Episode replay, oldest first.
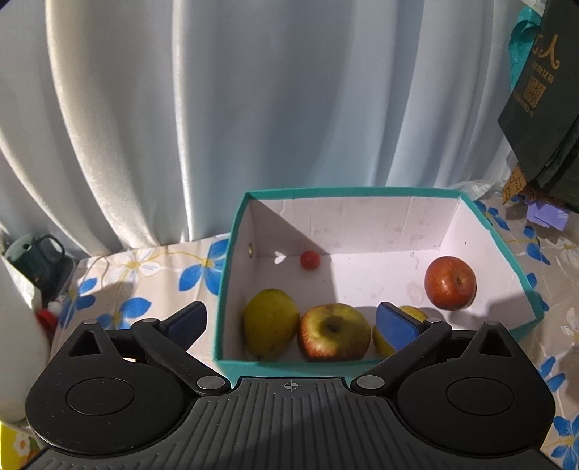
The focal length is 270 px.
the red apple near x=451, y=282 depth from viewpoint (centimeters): 27
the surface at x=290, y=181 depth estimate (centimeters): 41
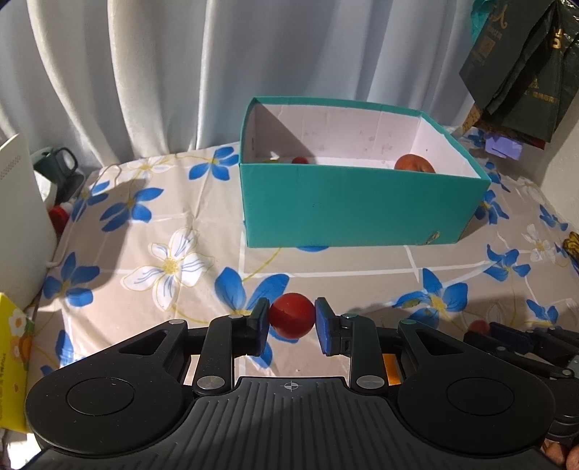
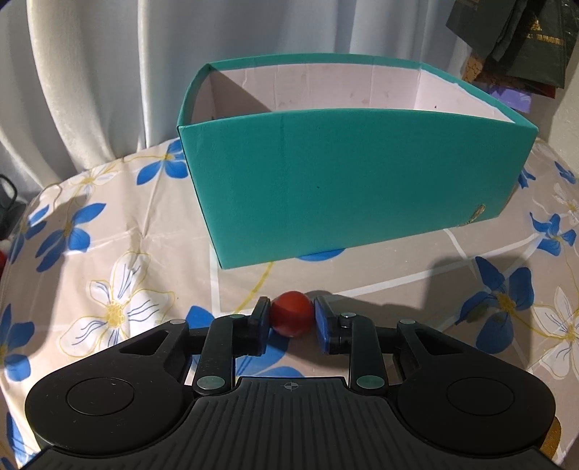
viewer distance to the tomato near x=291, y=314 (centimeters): 14
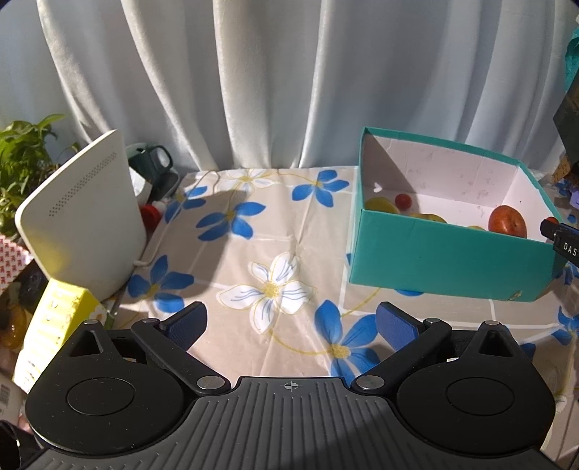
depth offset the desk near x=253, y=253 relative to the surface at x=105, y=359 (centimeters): 29
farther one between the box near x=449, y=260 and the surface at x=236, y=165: surface at x=236, y=165
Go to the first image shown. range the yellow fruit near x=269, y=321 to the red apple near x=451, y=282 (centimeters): 21
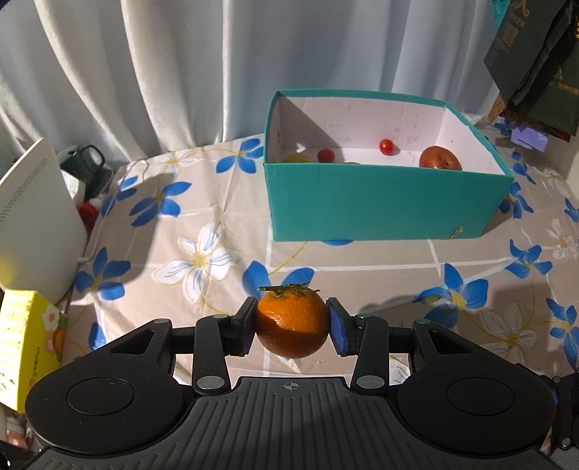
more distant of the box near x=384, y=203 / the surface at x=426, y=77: surface at x=426, y=77
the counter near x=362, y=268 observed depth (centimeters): 29
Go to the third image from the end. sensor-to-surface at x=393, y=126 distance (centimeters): 13
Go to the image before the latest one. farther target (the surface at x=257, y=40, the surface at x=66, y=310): surface at x=257, y=40
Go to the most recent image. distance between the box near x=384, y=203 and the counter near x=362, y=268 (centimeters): 8
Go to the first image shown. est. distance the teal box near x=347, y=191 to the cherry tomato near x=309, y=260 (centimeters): 11
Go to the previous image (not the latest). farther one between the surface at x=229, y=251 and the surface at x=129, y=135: surface at x=129, y=135
